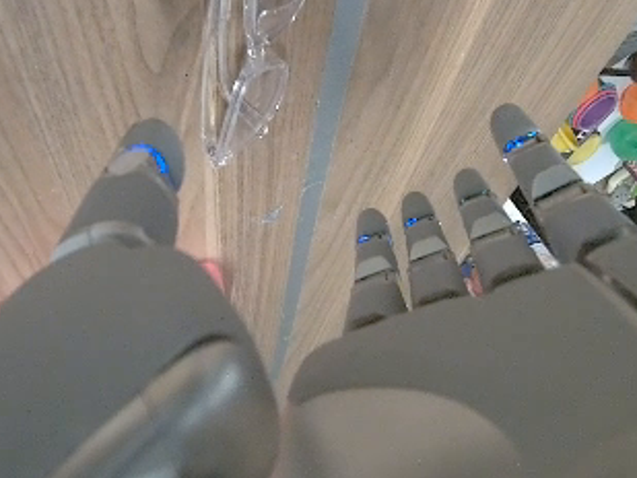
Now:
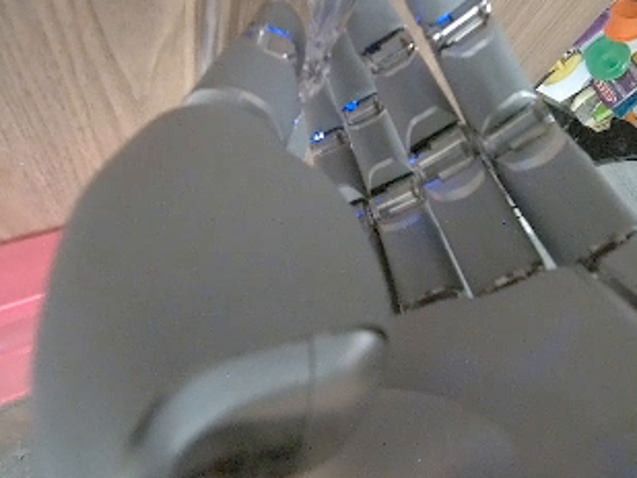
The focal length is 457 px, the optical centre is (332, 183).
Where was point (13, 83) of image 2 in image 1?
[78, 160]
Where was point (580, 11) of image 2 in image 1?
[558, 95]
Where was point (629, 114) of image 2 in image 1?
out of view
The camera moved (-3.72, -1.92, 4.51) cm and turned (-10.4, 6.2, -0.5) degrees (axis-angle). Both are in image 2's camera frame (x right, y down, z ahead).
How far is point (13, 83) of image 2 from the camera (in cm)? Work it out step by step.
Match in image 1: (78, 160)
Lens distortion: small, but non-square pixels can throw off triangulation
Estimated depth ~ 17.6 cm
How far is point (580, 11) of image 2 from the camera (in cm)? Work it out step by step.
Match in image 1: (558, 95)
Lens distortion: small, but non-square pixels can throw off triangulation
Estimated depth ~ 35.5 cm
